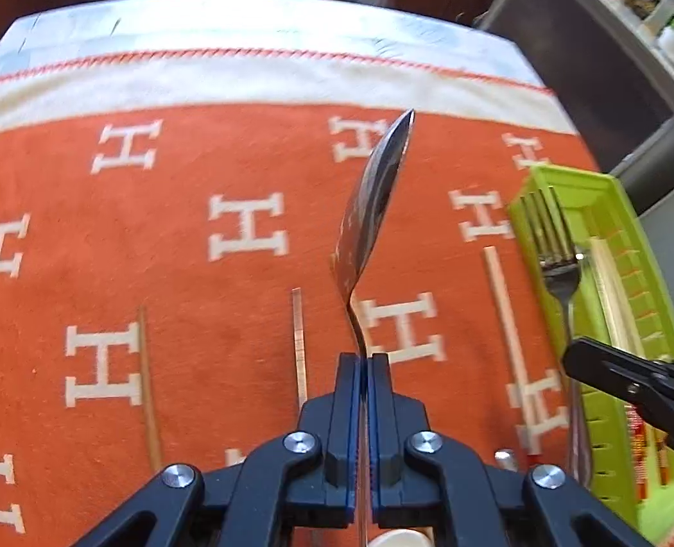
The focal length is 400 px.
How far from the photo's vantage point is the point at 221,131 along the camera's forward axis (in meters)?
0.26

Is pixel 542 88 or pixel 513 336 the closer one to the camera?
pixel 513 336

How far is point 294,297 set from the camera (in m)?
0.23

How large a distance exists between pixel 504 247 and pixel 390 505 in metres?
0.25

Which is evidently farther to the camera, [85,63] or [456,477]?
[85,63]

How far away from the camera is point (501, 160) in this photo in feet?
1.06

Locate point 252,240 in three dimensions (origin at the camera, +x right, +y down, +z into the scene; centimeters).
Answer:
(-5.1, -1.9, 23.4)

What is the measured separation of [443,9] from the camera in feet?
2.86

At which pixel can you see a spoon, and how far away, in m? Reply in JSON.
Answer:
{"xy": [373, 213], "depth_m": 0.131}

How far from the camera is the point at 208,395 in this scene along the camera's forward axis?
0.628ft

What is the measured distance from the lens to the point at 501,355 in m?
0.24

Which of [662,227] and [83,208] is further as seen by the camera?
[662,227]

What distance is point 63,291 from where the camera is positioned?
0.625ft

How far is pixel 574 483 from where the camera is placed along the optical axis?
0.06m

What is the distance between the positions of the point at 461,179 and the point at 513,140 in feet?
0.33

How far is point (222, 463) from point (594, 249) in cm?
33.2

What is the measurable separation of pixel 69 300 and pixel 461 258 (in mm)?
255

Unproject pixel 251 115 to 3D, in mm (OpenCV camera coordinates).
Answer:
(-66, -117, 275)
